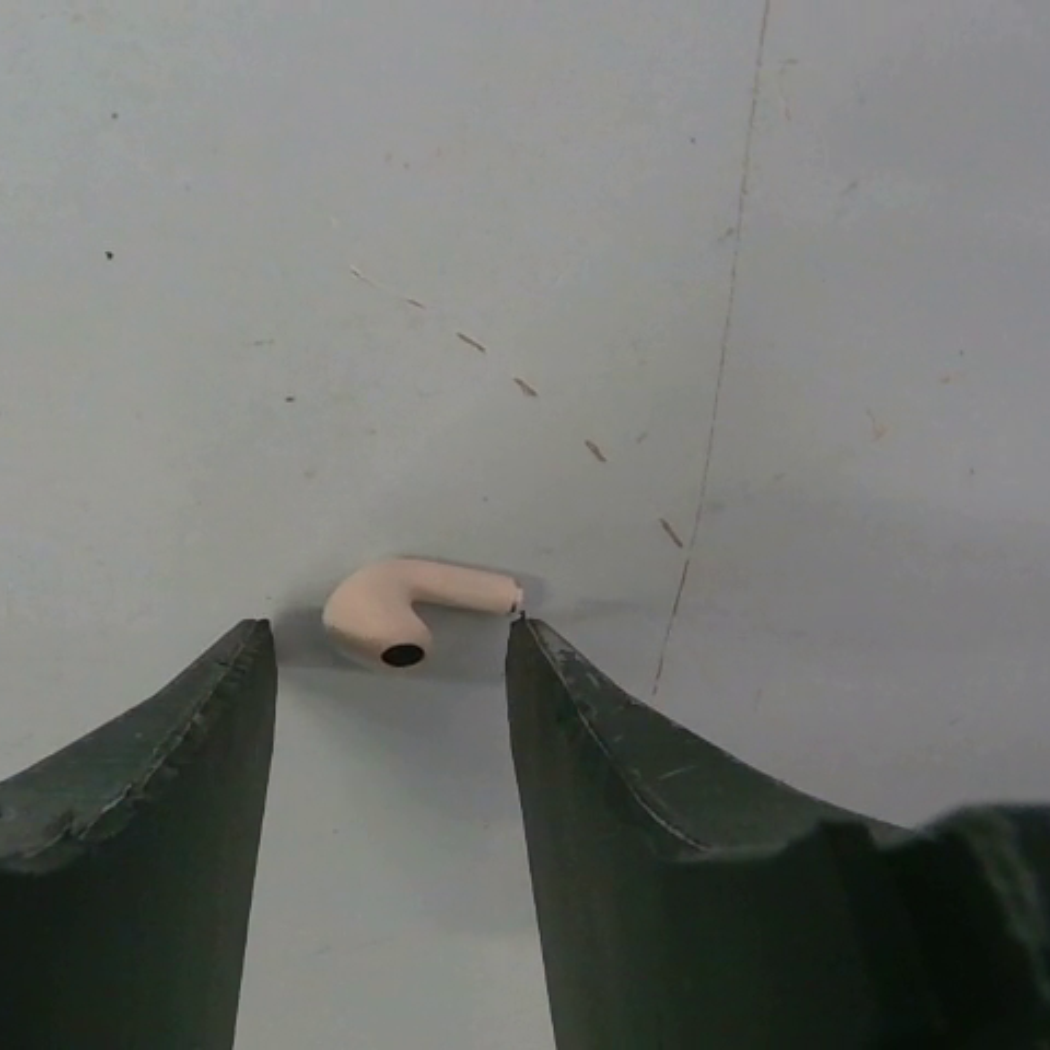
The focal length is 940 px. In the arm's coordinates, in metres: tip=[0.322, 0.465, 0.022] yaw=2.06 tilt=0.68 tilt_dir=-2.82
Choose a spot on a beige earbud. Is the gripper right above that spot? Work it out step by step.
Beige earbud: at (375, 624)
Spot straight below the gripper: (388, 634)
Gap right in the image: about -0.002 m
Gap up in the image: about 0.002 m
Image right, in the arm's axes = (cos(yaw), sin(yaw)) = (cos(2.06), sin(2.06)) = (-0.470, 0.883)
Image up, in the arm's axes = (-sin(yaw), cos(yaw)) = (-0.883, -0.470)
Move = gap right * image right + gap up * image up = -0.002 * (-0.470, 0.883) + 0.002 * (-0.883, -0.470) = (-0.001, -0.003) m
Goal = tip + move = (0.322, 0.465) + (-0.001, -0.003) = (0.321, 0.462) m
Length of the move = sqrt((-0.001)^2 + (-0.003)^2) = 0.003 m
Lined up (within 0.02 m)? 0.003 < 0.02, so yes
